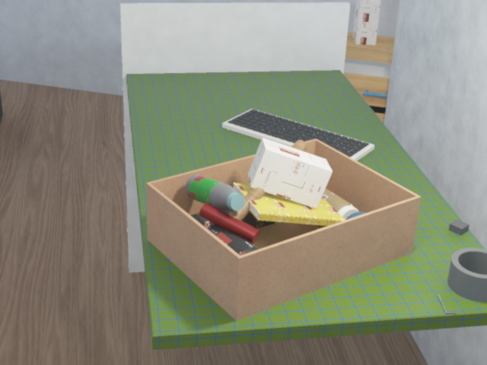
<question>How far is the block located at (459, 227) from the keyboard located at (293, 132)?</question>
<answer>53 centimeters.</answer>
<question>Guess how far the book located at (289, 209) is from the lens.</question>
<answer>144 centimeters.</answer>
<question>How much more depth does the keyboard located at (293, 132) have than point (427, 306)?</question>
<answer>60 centimeters.</answer>
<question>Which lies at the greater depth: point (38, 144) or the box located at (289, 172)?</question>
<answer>Point (38, 144).</answer>
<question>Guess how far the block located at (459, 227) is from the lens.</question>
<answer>157 centimeters.</answer>
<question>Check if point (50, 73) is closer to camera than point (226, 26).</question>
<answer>Nope.</answer>
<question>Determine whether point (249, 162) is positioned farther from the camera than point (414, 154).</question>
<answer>Nope.</answer>
